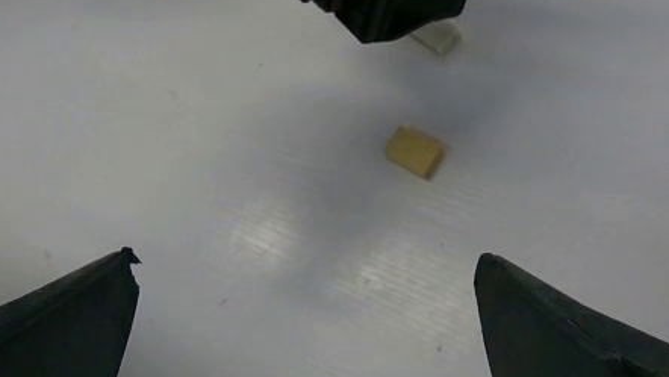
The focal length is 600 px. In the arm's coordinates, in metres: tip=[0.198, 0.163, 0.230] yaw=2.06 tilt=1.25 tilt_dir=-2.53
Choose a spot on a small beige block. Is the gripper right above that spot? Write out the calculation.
Small beige block: at (412, 150)
Going straight down, the gripper lands at: (450, 351)
Gap right in the image ≈ -0.013 m
Gap up in the image ≈ 0.122 m
Image right, in the arm's axes = (cos(yaw), sin(yaw)) = (cos(2.06), sin(2.06)) = (-0.470, 0.883)
Image up, in the arm's axes = (-sin(yaw), cos(yaw)) = (-0.883, -0.470)
Move = gap right · image right + gap up · image up = -0.013 · (-0.470, 0.883) + 0.122 · (-0.883, -0.470) = (-0.102, -0.069) m
Goal = tip + move = (0.198, 0.163) + (-0.102, -0.069) = (0.096, 0.094) m
Distance to move = √((-0.102)² + (-0.069)²) = 0.123 m
Lined up (within 0.02 m)? 0.123 ≥ 0.02, so no
